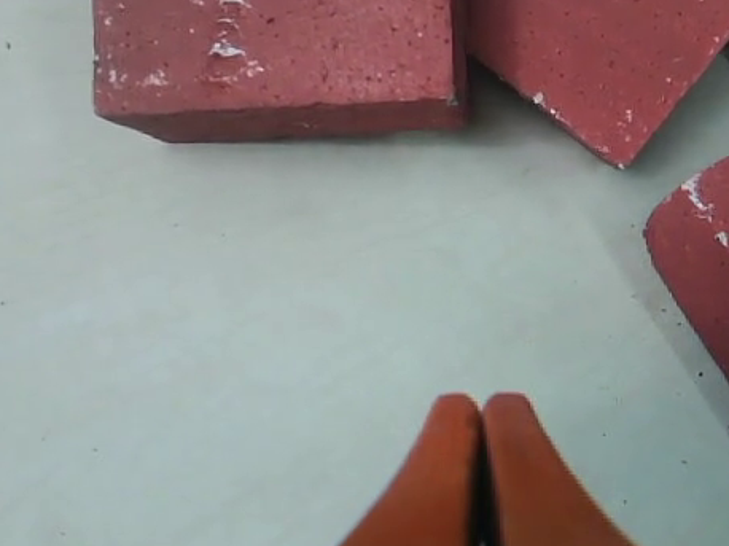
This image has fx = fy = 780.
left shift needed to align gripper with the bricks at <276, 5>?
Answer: yes
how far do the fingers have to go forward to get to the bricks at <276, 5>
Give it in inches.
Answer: Around 6.6 in to go.
